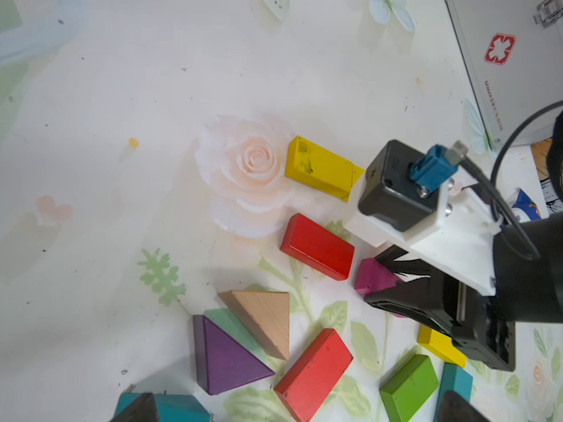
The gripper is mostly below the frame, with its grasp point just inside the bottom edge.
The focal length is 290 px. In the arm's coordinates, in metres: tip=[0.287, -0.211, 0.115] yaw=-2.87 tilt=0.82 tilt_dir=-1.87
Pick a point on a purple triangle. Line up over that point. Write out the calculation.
Purple triangle: pixel (229, 367)
Spot straight below the gripper: (230, 367)
Error right in the picture ≈ -0.001 m
Error up in the picture ≈ 0.000 m
Picture right, in the arm's axes = (cos(yaw), sin(yaw)) = (cos(-2.87), sin(-2.87)) = (-0.963, -0.268)
Picture up, in the arm's axes = (-sin(yaw), cos(yaw)) = (0.268, -0.963)
Move = error right × picture right + error up × picture up = -0.001 × (-0.963, -0.268) + 0.000 × (0.268, -0.963) = (0.001, 0.000) m
Goal = tip + move = (0.287, -0.211) + (0.001, 0.000) = (0.288, -0.211) m
Length of the move = √(0.001² + 0.000²) = 0.001 m
Lined up before the move (within 0.02 m)? 0.001 < 0.02, so yes
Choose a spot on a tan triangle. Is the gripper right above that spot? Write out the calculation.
Tan triangle: pixel (260, 310)
Spot straight below the gripper: (230, 367)
Error right in the picture ≈ 0.018 m
Error up in the picture ≈ 0.030 m
Picture right, in the arm's axes = (cos(yaw), sin(yaw)) = (cos(-2.87), sin(-2.87)) = (-0.963, -0.268)
Picture up, in the arm's axes = (-sin(yaw), cos(yaw)) = (0.268, -0.963)
Move = error right × picture right + error up × picture up = 0.018 × (-0.963, -0.268) + 0.030 × (0.268, -0.963) = (-0.009, -0.034) m
Goal = tip + move = (0.287, -0.211) + (-0.009, -0.034) = (0.278, -0.245) m
Length of the move = √((-0.009)² + (-0.034)²) = 0.035 m
Lined up (within 0.02 m)? 0.035 ≥ 0.02, so no
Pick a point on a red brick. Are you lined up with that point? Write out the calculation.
Red brick: pixel (311, 377)
Spot straight below the gripper: (230, 367)
Error right in the picture ≈ 0.064 m
Error up in the picture ≈ -0.015 m
Picture right, in the arm's axes = (cos(yaw), sin(yaw)) = (cos(-2.87), sin(-2.87)) = (-0.963, -0.268)
Picture up, in the arm's axes = (-sin(yaw), cos(yaw)) = (0.268, -0.963)
Move = error right × picture right + error up × picture up = 0.064 × (-0.963, -0.268) + (-0.015) × (0.268, -0.963) = (-0.066, -0.003) m
Goal = tip + move = (0.287, -0.211) + (-0.066, -0.003) = (0.221, -0.214) m
Length of the move = √((-0.066)² + (-0.003)²) = 0.066 m
Lined up (within 0.02 m)? 0.066 ≥ 0.02, so no
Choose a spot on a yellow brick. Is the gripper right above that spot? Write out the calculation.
Yellow brick: pixel (317, 167)
Spot straight below the gripper: (230, 367)
Error right in the picture ≈ 0.073 m
Error up in the picture ≈ 0.140 m
Picture right, in the arm's axes = (cos(yaw), sin(yaw)) = (cos(-2.87), sin(-2.87)) = (-0.963, -0.268)
Picture up, in the arm's axes = (-sin(yaw), cos(yaw)) = (0.268, -0.963)
Move = error right × picture right + error up × picture up = 0.073 × (-0.963, -0.268) + 0.140 × (0.268, -0.963) = (-0.033, -0.154) m
Goal = tip + move = (0.287, -0.211) + (-0.033, -0.154) = (0.254, -0.365) m
Length of the move = √((-0.033)² + (-0.154)²) = 0.157 m
Lined up (within 0.02 m)? 0.157 ≥ 0.02, so no
